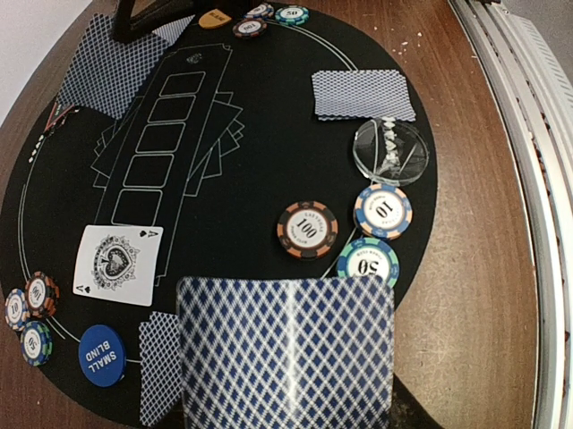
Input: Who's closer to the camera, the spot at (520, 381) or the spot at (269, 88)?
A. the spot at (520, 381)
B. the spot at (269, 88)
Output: A
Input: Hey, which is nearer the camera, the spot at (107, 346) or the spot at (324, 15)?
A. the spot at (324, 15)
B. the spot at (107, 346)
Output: B
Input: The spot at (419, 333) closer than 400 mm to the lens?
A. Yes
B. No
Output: A
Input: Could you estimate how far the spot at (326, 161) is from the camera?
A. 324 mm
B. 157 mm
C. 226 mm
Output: C
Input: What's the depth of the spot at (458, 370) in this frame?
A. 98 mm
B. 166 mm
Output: B
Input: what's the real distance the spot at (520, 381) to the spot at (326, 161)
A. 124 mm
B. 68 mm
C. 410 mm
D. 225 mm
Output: D
